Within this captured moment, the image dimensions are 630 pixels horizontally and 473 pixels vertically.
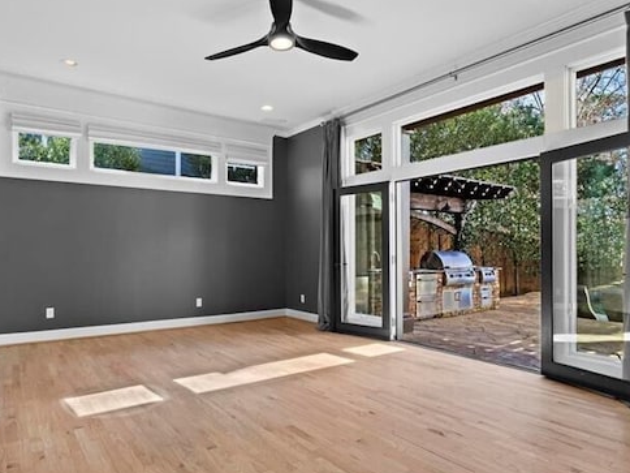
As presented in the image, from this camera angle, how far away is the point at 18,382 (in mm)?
3576

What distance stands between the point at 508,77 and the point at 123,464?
438 centimetres

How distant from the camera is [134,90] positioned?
5458mm

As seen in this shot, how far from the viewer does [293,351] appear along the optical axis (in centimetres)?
483

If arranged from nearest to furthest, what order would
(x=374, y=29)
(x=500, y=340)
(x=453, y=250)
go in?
(x=374, y=29)
(x=500, y=340)
(x=453, y=250)

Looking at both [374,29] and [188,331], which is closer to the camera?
[374,29]

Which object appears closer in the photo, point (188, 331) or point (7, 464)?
point (7, 464)

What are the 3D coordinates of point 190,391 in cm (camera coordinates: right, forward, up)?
(-96, 342, -119)

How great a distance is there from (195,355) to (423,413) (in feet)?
8.29

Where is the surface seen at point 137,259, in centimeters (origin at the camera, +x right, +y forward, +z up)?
(-233, 587, -31)

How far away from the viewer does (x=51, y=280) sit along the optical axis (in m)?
5.25

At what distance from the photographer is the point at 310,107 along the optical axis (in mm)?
6180

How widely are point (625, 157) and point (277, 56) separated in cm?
308

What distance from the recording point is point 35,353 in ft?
15.0

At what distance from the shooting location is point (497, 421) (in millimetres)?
2861

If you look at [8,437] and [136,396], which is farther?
[136,396]

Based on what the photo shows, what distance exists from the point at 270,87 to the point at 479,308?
545cm

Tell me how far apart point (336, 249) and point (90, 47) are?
3.63 m

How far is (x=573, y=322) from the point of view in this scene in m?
3.76

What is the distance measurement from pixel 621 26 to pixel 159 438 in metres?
4.36

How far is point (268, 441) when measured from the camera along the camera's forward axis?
2536mm

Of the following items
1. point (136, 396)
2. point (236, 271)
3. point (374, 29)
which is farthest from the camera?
point (236, 271)

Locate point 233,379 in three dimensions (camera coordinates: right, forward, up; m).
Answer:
(-0.68, 3.75, -1.20)
